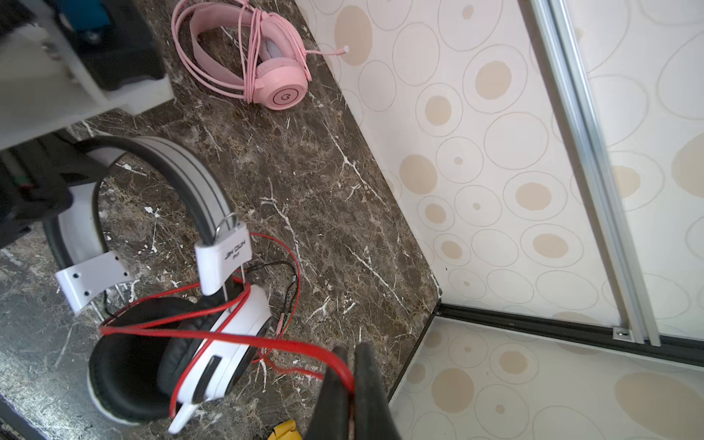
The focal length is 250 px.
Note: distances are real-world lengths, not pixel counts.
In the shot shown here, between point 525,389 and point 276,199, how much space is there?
0.653 metres

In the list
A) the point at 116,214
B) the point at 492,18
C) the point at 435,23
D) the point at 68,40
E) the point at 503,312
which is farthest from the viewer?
the point at 503,312

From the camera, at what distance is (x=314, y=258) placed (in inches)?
20.86

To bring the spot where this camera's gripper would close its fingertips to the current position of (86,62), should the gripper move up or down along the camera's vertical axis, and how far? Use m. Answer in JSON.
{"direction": "up", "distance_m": 0.111}

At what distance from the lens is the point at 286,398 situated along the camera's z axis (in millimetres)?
456

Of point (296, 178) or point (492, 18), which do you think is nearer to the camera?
point (492, 18)

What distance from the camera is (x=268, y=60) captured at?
475mm

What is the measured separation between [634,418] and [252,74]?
859mm

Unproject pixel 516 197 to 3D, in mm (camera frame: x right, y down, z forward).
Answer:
(341, -39, 511)

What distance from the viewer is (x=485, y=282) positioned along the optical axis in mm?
674

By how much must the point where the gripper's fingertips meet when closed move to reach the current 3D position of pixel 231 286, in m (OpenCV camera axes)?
(-0.096, 0.002, 0.106)

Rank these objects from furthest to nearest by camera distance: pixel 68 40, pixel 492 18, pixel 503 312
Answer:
pixel 503 312
pixel 492 18
pixel 68 40

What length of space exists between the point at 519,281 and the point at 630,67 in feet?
1.432

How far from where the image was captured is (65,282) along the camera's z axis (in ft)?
0.642

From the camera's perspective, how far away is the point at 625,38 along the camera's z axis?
1.054 feet

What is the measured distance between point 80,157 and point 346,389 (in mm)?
229

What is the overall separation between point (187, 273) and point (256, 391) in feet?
0.735

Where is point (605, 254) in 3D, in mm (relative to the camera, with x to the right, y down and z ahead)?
(468, 64, 454)

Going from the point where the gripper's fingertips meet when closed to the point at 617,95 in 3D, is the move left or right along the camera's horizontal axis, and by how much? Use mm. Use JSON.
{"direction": "right", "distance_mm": 379}

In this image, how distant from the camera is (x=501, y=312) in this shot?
68.4 centimetres

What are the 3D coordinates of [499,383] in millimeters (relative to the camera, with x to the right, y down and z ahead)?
(342, 358, 569)

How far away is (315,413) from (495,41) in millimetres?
530

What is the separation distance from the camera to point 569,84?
353 millimetres

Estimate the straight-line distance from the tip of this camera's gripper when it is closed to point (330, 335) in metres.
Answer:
0.476

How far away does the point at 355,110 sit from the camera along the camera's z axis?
2.137ft

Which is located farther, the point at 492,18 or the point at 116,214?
the point at 492,18
